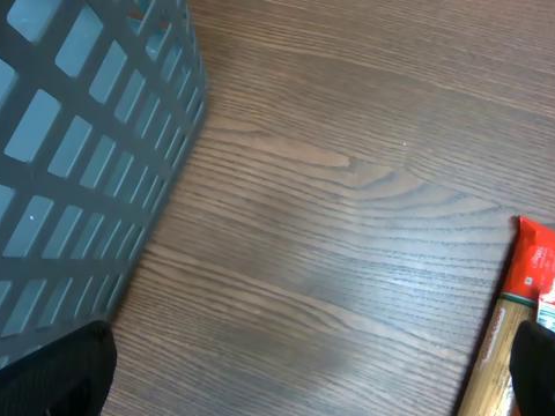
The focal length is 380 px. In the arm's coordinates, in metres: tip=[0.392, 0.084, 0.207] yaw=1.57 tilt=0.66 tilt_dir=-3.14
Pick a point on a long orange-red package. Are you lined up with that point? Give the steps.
Long orange-red package: at (554, 273)
Going straight down, the gripper lands at: (307, 306)
Error right in the picture ~ 0.181 m
Error up in the picture ~ 0.025 m
Picture right, in the arm's axes = (cos(yaw), sin(yaw)) = (cos(1.57), sin(1.57)) = (0.001, 1.000)
Picture up, in the arm's axes = (-sin(yaw), cos(yaw)) = (-1.000, 0.001)
Move = error right * picture right + error up * picture up = 0.181 * (0.001, 1.000) + 0.025 * (-1.000, 0.001) = (-0.025, 0.181) m
Target = tip + move = (0.392, 0.084) + (-0.025, 0.181) = (0.367, 0.265) m
Distance to move = sqrt((-0.025)**2 + 0.181**2) = 0.183 m
Lined up (within 0.02 m)? 0.183 >= 0.02, so no
